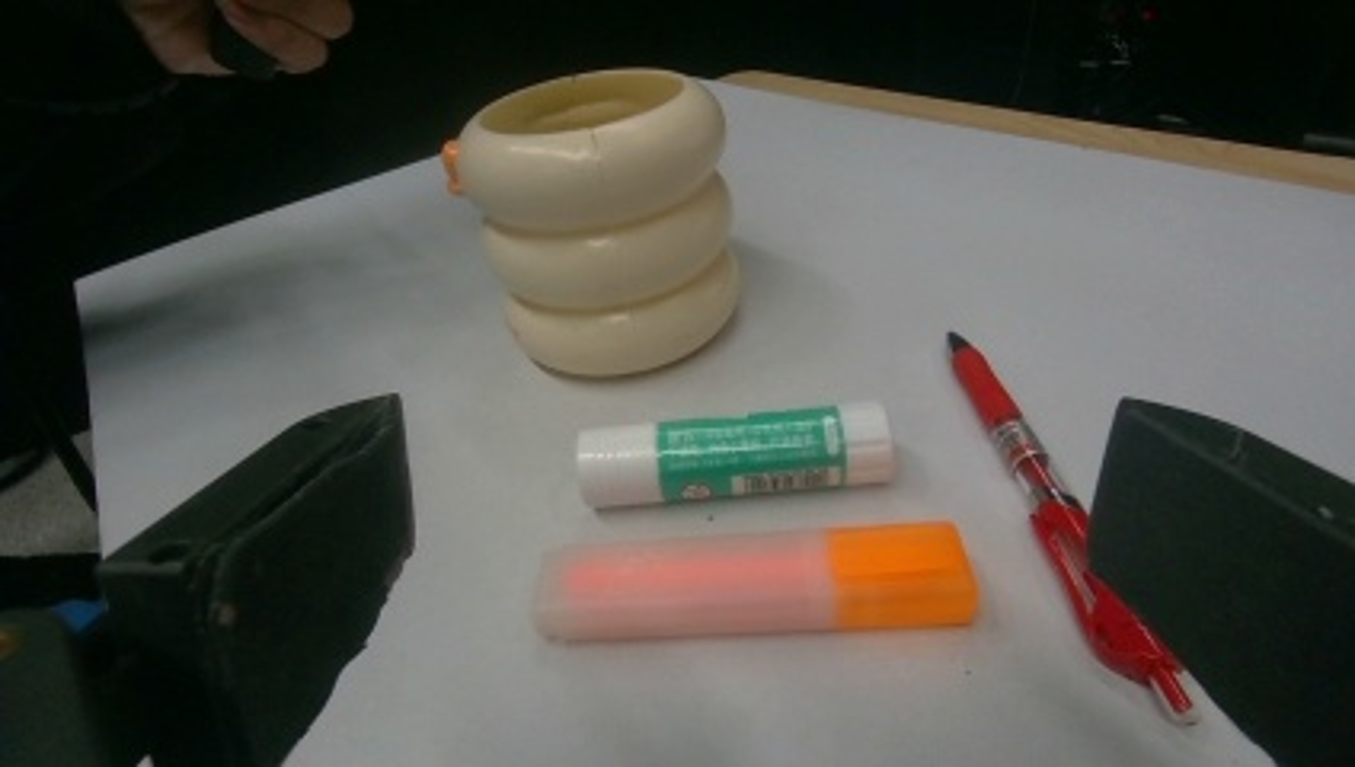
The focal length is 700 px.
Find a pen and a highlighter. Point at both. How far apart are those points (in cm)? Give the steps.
Pen: at (1123, 640), depth ~ 16.1 cm
Highlighter: at (883, 576), depth ~ 17.4 cm
Difference across the image ~ 5.3 cm
Depth difference = 17.4 - 16.1 = 1.3 cm
Straight-line distance = sqrt(difference across the image**2 + depth difference**2) = sqrt(5.3**2 + 1.3**2) = 5.5 cm
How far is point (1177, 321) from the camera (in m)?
0.263
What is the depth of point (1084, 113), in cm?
162.7
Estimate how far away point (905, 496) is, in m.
0.214
